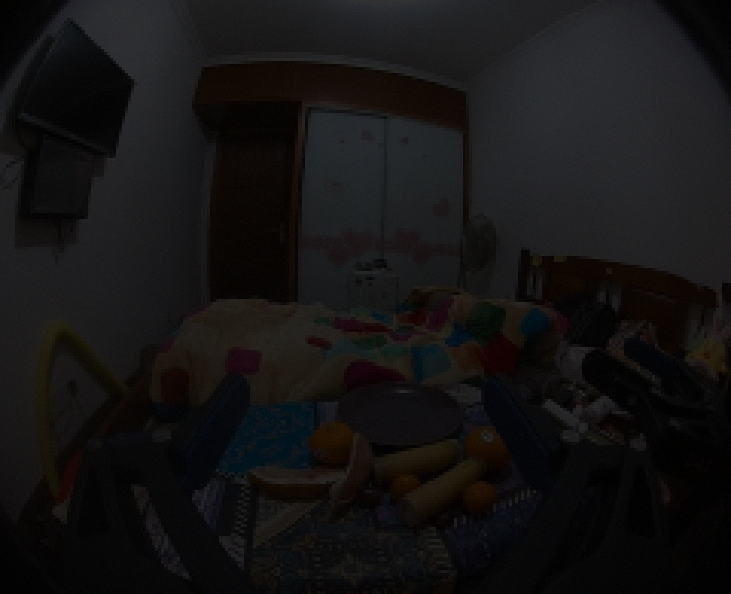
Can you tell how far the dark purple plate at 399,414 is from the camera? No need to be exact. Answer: 419 millimetres.
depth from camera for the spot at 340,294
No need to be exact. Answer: 2277 millimetres.
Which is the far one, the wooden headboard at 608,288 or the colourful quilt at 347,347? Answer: The wooden headboard.
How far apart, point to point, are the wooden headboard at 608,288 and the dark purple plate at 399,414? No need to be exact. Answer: 1356 millimetres.
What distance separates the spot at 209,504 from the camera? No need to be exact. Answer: 198 millimetres.
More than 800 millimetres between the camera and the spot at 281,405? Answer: No.
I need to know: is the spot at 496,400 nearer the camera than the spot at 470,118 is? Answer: Yes.
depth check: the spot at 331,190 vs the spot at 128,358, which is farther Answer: The spot at 331,190.
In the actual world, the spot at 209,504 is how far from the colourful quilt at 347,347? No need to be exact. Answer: 539 millimetres.
